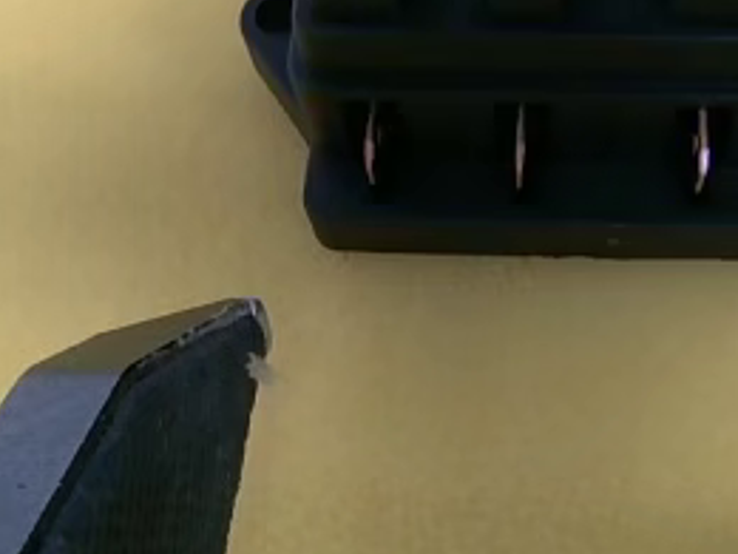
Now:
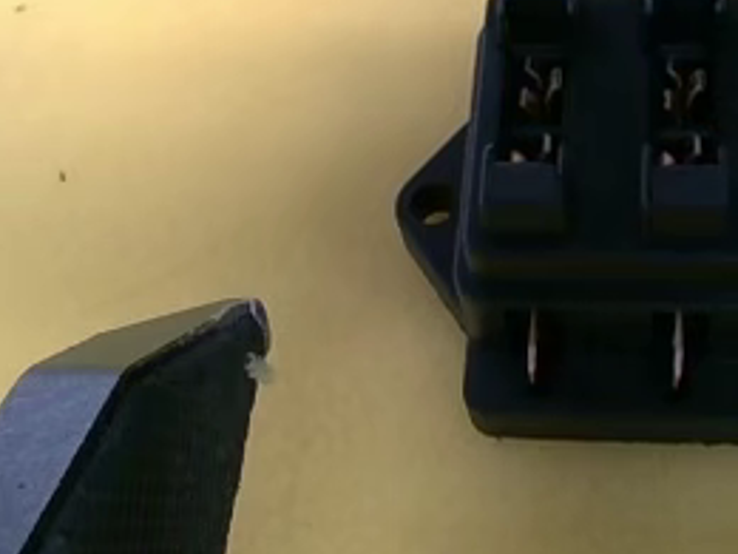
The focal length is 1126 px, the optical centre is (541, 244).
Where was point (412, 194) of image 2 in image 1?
[258, 7]
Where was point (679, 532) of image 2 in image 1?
[524, 342]
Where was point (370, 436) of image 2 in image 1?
[207, 249]
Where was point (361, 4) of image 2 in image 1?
out of view
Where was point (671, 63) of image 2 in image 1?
out of view
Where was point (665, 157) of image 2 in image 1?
out of view
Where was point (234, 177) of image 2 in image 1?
out of view
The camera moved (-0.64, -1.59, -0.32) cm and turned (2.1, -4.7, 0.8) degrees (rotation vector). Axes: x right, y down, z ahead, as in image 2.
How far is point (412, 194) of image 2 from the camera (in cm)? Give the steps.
Same point in image 1: (258, 7)
Lens distortion: small
Corrected for the turn = (258, 7) rotated by (-2.1, 4.7, -0.8) degrees = (353, 57)
Shift in y = 57 - 194 = -137 px
Pixels from centre = 57 - 244 = -187 px
Depth = (focal length · move down - pixels from centre · move ahead) / shift = (1126 · (-1.59) - (-187) · (-0.32)) / (-137) = (-1790.34 - 59.84) / (-137) = -1850.18 / (-137) = 13.5 cm
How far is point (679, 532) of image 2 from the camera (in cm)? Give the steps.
Same point in image 1: (524, 342)
Lens distortion: small
Corrected for the turn = (524, 342) rotated by (-2.1, 4.7, -0.8) degrees = (618, 384)
Shift in y = 384 - 532 = -148 px
Pixels from centre = 384 - 244 = 140 px
Depth = (focal length · move down - pixels from centre · move ahead) / shift = (1126 · (-1.59) - 140 · (-0.32)) / (-148) = (-1790.34 - (-44.8)) / (-148) = -1745.54 / (-148) = 11.8 cm
